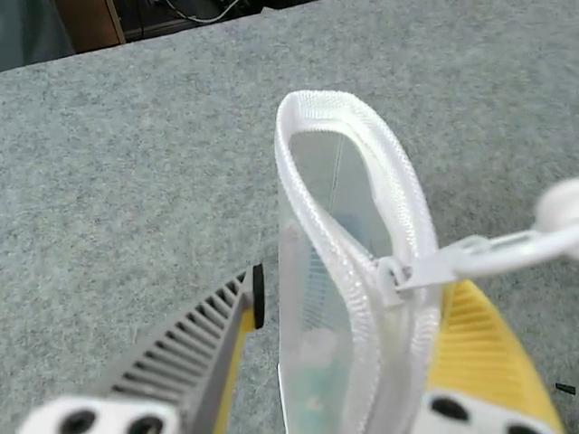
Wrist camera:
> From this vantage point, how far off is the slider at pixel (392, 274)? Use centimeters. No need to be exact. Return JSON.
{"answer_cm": 11}
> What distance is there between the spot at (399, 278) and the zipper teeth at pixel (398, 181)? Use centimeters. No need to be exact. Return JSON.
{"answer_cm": 3}
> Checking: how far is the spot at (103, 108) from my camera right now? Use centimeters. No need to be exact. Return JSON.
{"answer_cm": 41}
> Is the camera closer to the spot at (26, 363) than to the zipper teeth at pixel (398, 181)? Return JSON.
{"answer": false}
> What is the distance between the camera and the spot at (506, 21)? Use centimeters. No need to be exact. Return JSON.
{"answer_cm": 52}
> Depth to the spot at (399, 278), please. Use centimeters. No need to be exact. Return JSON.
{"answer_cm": 11}
